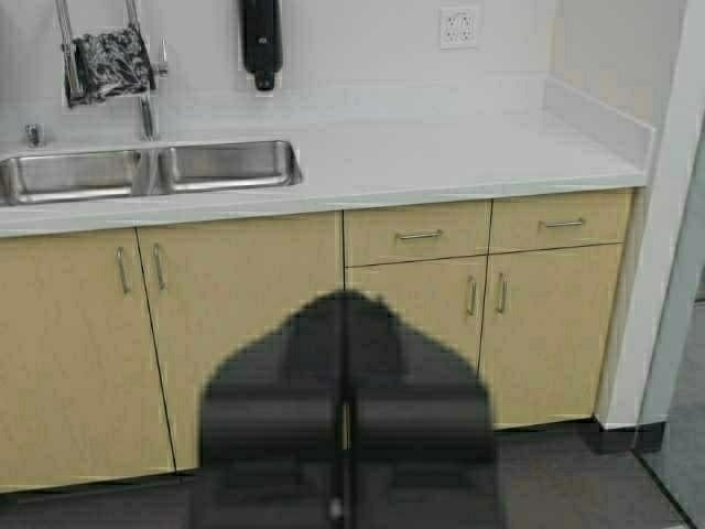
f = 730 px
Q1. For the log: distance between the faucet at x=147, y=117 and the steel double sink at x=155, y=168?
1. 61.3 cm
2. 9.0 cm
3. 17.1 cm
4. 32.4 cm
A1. 3.

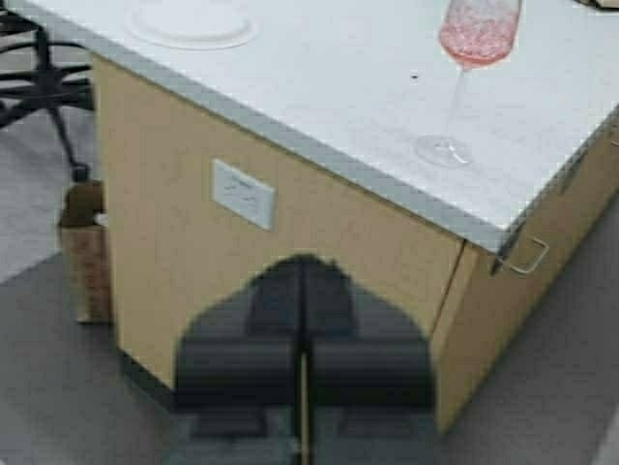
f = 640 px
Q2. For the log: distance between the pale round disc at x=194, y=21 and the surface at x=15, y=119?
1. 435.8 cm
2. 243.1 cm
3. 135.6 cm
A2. 3.

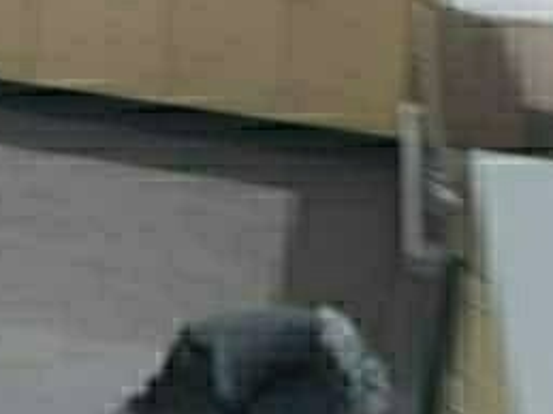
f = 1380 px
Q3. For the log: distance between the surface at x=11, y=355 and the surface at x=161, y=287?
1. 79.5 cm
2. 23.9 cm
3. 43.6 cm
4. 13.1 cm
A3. 3.

